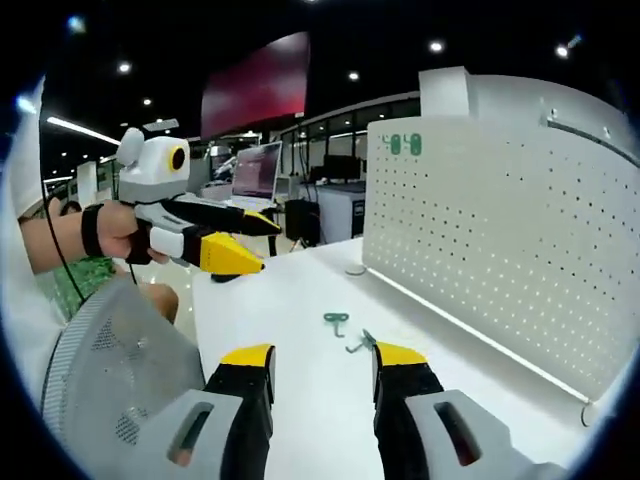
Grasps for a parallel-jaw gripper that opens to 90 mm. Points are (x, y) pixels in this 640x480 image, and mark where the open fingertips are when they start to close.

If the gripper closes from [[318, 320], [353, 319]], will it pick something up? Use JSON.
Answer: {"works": true}

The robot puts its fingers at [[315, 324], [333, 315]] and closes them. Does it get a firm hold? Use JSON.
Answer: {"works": false, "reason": "slips"}

